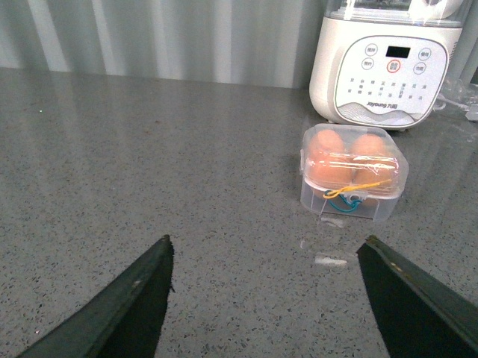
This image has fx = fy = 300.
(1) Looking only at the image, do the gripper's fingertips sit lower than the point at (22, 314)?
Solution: No
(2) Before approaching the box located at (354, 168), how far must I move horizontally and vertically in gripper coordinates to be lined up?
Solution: Right by 10.6 cm / down by 6.5 cm
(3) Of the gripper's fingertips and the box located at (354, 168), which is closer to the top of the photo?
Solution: The box located at (354, 168)
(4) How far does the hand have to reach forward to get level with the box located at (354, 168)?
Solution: 18.5 cm
